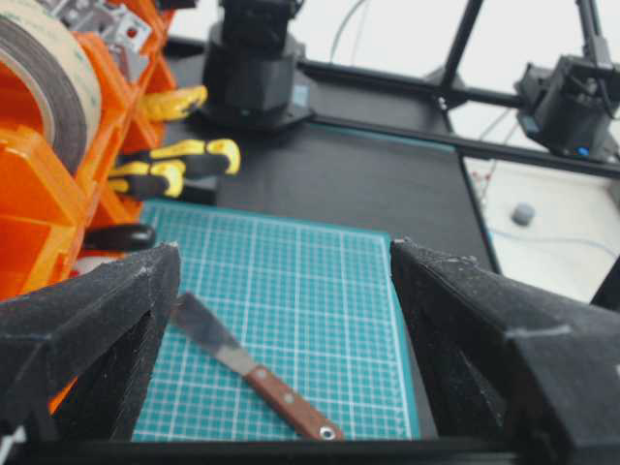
Which of these is closer to the viewer: the point at (419, 348) or the point at (265, 269)? Reply in plain English.
=> It's the point at (419, 348).
Of the point at (545, 196) and the point at (571, 154), is the latter farther from the camera?
=> no
How do the point at (44, 232) and the point at (468, 147) compare, which is closer to the camera? Reply in plain English.
=> The closer one is the point at (44, 232).
